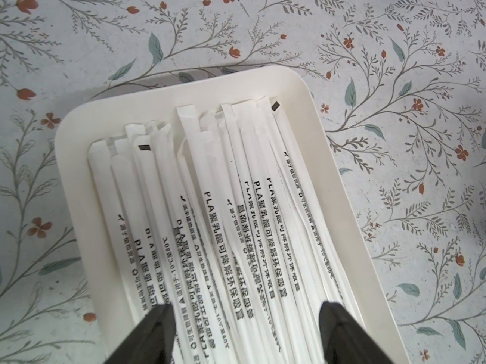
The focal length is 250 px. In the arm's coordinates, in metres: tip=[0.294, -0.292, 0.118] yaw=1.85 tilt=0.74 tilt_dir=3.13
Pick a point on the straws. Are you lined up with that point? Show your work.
Straws: pixel (223, 205)
Spot straight below the gripper: (224, 277)
Gap right in the image ~ -0.002 m
Gap up in the image ~ 0.050 m
Image right, in the arm's axes = (cos(yaw), sin(yaw)) = (cos(1.85), sin(1.85)) = (-0.276, 0.961)
Image up, in the arm's axes = (-sin(yaw), cos(yaw)) = (-0.961, -0.276)
Move = gap right * image right + gap up * image up = -0.002 * (-0.276, 0.961) + 0.050 * (-0.961, -0.276) = (-0.047, -0.016) m
New position = tip + move = (0.294, -0.292) + (-0.047, -0.016) = (0.247, -0.308) m
Distance to move = sqrt((-0.047)**2 + (-0.016)**2) = 0.050 m
Lined up (within 0.02 m)? 0.050 >= 0.02, so no
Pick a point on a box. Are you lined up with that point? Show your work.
Box: pixel (68, 138)
Spot straight below the gripper: (224, 277)
Gap right in the image ~ -0.106 m
Gap up in the image ~ 0.085 m
Image right, in the arm's axes = (cos(yaw), sin(yaw)) = (cos(1.85), sin(1.85)) = (-0.276, 0.961)
Image up, in the arm's axes = (-sin(yaw), cos(yaw)) = (-0.961, -0.276)
Move = gap right * image right + gap up * image up = -0.106 * (-0.276, 0.961) + 0.085 * (-0.961, -0.276) = (-0.052, -0.125) m
New position = tip + move = (0.294, -0.292) + (-0.052, -0.125) = (0.242, -0.417) m
Distance to move = sqrt((-0.052)**2 + (-0.125)**2) = 0.135 m
Lined up (within 0.02 m)? 0.135 >= 0.02, so no
